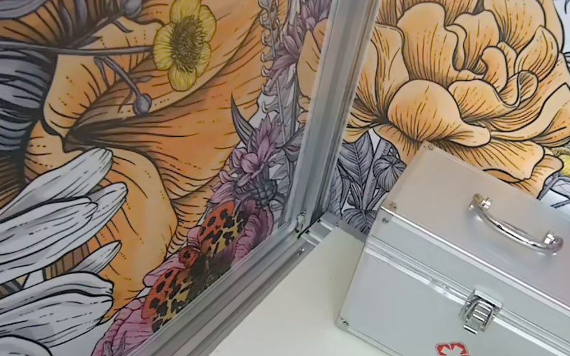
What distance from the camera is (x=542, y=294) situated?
365mm

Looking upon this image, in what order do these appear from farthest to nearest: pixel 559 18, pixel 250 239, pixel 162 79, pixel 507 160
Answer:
1. pixel 250 239
2. pixel 507 160
3. pixel 559 18
4. pixel 162 79

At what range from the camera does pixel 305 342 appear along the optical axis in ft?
1.587

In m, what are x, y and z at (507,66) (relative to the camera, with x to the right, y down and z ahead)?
(0.233, -0.112, 0.472)

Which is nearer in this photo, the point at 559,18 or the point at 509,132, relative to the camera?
the point at 559,18

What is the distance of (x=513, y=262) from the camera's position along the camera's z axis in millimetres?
390

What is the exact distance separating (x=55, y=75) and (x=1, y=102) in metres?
0.030

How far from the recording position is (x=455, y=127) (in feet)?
1.742

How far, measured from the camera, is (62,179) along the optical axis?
1.118 feet

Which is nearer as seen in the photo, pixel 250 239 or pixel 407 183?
pixel 407 183

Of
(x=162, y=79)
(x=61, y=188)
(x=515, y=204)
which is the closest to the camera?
(x=61, y=188)

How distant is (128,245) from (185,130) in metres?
0.099

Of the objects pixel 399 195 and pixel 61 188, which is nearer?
pixel 61 188

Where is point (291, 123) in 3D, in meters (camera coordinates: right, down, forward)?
(0.013, -0.056, 0.570)

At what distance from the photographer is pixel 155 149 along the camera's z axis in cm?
39.9

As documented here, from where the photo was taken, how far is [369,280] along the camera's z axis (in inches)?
17.85

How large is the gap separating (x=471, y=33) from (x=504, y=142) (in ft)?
0.379

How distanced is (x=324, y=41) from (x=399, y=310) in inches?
11.29

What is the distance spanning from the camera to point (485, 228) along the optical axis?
0.421 meters

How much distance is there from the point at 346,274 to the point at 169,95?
28.9 centimetres

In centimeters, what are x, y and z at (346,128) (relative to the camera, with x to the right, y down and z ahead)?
(8.3, -5.9, 62.4)

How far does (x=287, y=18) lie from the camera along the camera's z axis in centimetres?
46.9

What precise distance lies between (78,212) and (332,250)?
0.313 metres
